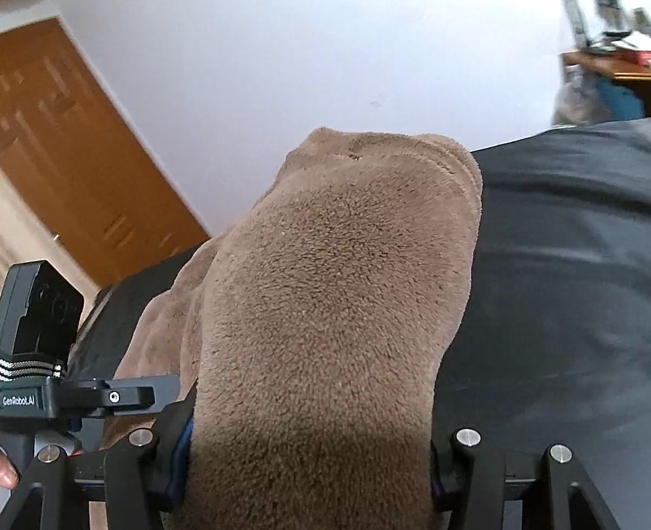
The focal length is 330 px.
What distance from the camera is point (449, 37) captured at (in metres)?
1.151

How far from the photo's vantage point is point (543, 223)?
0.247 m

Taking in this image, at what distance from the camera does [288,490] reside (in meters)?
0.064

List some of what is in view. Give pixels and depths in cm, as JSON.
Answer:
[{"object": "wooden door", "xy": [56, 162], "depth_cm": 103.8}]

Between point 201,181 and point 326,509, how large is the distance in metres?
1.905

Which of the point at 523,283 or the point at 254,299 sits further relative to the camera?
the point at 523,283

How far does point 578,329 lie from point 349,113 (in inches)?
59.16

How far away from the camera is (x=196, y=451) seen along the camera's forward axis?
72 millimetres

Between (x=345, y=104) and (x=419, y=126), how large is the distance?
1.186 ft

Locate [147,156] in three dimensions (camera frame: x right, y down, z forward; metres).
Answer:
(-0.926, -0.588, 1.532)

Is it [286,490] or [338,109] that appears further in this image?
[338,109]

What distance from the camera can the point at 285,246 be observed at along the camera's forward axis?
97mm

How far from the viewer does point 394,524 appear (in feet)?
0.199

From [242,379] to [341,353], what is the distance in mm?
26

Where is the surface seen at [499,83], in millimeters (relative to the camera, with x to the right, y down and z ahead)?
(803, -838, 1230)

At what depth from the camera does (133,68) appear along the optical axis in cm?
126.1

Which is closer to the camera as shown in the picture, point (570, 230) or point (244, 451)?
point (244, 451)

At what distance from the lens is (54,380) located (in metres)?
0.130
